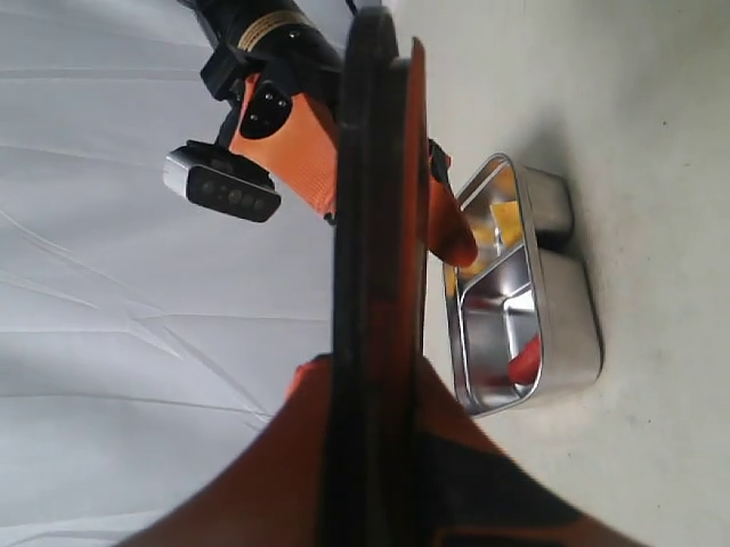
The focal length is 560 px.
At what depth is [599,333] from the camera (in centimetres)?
43.9

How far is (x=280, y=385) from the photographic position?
843 mm

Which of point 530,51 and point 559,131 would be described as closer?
point 559,131

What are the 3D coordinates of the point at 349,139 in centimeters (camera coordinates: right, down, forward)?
(-0.2, -1.8, 9.3)

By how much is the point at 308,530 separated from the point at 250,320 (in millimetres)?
828

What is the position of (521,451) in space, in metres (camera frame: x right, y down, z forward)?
(0.147, 0.189, 0.524)

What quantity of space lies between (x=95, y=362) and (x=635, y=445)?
0.678 meters

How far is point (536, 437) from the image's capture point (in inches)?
19.89

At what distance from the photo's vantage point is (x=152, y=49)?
1010 millimetres

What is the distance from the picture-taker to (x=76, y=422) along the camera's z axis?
744mm

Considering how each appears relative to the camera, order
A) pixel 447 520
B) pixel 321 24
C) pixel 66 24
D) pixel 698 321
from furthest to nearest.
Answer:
pixel 321 24
pixel 66 24
pixel 698 321
pixel 447 520

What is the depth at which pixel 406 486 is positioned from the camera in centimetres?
7.1

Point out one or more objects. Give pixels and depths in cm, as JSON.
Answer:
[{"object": "sausage", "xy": [525, 359], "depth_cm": 49.1}, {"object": "lid", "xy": [371, 171], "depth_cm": 9.2}, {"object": "cheese", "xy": [499, 222], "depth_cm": 53.4}, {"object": "box", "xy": [559, 331], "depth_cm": 41.4}]

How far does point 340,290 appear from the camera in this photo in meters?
0.093

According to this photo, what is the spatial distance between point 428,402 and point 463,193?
500 millimetres

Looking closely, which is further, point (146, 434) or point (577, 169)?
point (146, 434)

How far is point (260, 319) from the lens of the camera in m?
0.872

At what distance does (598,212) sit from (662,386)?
0.478 ft
